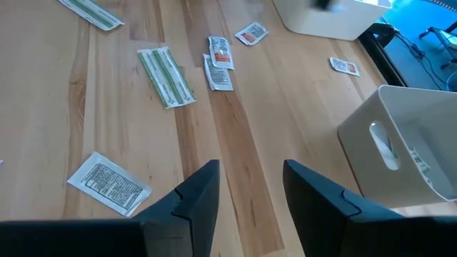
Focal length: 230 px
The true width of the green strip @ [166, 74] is 3.7 cm.
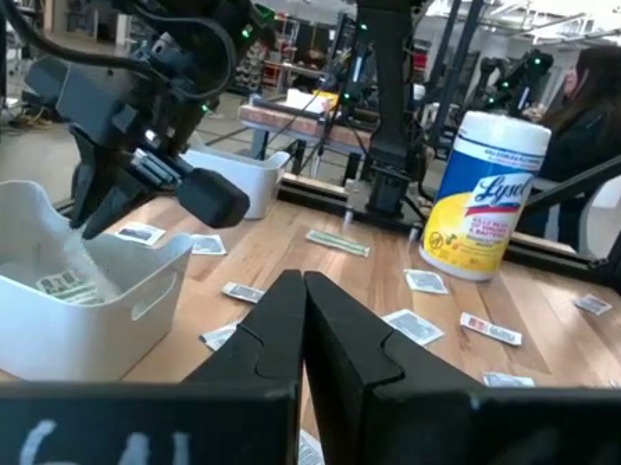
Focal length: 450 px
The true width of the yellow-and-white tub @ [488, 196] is 10.5 cm.
